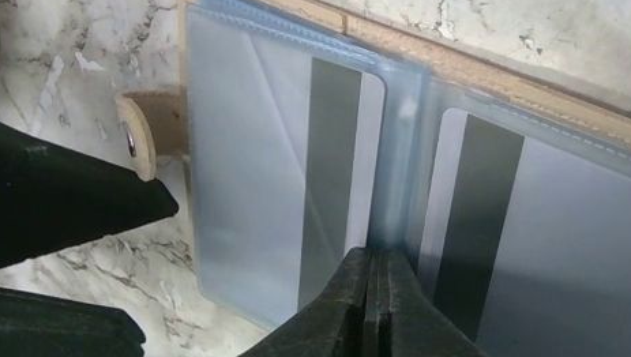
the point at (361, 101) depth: 13 cm
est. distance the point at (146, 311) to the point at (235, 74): 15 cm
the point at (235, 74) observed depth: 16 cm
